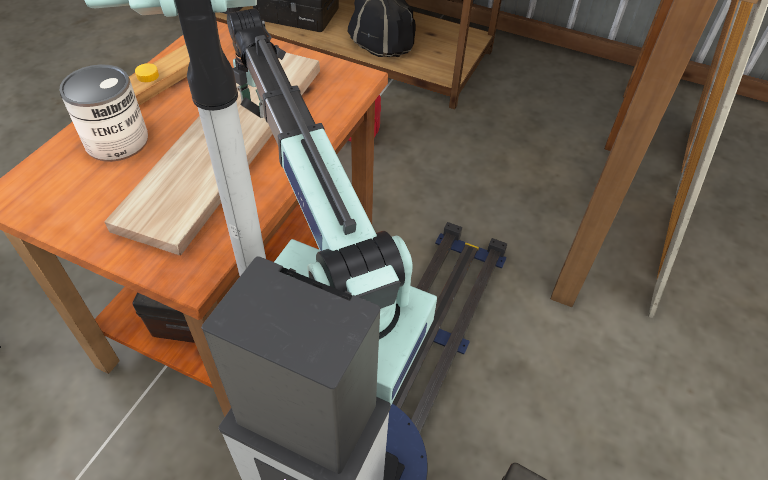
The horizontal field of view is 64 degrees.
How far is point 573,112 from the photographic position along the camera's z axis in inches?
126.77

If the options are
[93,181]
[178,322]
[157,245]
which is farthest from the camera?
[178,322]

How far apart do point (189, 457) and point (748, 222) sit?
8.242 ft

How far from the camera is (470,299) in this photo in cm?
238.7

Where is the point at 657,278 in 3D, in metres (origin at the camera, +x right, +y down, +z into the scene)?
(1.120, 0.158, 2.516)

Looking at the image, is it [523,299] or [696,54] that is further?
[696,54]

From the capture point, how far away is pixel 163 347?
2032mm

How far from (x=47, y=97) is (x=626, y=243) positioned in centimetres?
292.6

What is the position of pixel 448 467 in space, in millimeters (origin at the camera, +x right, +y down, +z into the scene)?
(211, 743, 2006)

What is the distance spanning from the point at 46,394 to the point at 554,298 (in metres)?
1.892

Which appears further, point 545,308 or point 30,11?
point 30,11

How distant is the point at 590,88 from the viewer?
11.023ft

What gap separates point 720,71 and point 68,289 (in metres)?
2.276

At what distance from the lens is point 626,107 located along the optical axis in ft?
9.282

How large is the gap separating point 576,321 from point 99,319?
5.713ft

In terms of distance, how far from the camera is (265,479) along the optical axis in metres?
1.237

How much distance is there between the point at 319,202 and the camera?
1.155m

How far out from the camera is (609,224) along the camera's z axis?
2048mm

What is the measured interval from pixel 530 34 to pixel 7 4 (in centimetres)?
315.6

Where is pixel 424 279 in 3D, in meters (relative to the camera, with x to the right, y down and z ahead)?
(0.161, 0.157, 2.443)

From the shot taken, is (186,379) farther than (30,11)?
No

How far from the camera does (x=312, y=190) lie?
1167mm

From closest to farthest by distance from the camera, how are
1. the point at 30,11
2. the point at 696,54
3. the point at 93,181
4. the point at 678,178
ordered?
the point at 93,181 → the point at 678,178 → the point at 696,54 → the point at 30,11
